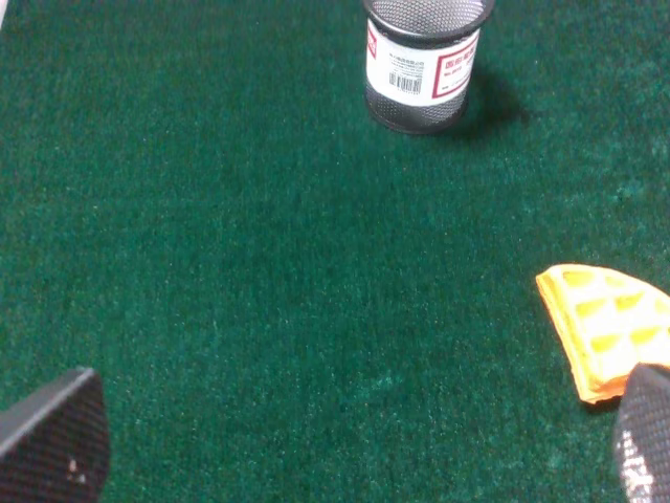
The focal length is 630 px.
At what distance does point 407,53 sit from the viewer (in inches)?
16.89

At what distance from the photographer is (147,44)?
54.6 centimetres

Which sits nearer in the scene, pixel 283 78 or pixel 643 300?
pixel 643 300

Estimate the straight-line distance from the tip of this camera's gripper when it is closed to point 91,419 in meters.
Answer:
0.049

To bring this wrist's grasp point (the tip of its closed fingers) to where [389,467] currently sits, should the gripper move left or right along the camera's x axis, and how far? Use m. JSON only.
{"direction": "right", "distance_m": 0.025}

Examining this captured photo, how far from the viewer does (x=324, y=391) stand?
1.274ft

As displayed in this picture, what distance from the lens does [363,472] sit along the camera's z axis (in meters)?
0.365

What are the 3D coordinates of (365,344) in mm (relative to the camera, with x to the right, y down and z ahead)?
(16, 57, 404)

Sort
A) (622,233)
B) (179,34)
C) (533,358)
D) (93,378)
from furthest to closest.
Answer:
(179,34)
(622,233)
(533,358)
(93,378)

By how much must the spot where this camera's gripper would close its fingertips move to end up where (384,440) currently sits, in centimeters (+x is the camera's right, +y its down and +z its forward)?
(2.2, 7.8, 25.0)

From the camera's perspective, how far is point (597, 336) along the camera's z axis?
370 millimetres

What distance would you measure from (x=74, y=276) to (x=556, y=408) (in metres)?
0.321

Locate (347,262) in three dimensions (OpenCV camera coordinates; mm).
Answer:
(4, 5, 435)

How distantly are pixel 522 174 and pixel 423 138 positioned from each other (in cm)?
7.9

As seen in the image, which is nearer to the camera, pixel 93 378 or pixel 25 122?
pixel 93 378

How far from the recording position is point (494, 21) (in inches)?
21.99

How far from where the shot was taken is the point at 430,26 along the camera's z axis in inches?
16.37

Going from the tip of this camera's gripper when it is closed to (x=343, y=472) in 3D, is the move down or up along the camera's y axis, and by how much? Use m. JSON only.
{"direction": "down", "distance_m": 0.094}

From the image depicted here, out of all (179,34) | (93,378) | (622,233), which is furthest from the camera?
(179,34)

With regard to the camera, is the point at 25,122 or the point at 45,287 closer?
the point at 45,287

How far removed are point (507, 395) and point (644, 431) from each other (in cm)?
28.2

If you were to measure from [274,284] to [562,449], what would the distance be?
204 mm

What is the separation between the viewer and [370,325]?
41.0 centimetres

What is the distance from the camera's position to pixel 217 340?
0.406 m

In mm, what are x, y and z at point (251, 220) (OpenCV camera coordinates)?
(-64, -25, 452)

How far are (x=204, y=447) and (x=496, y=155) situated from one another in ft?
0.962

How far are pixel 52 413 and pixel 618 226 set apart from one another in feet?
1.389
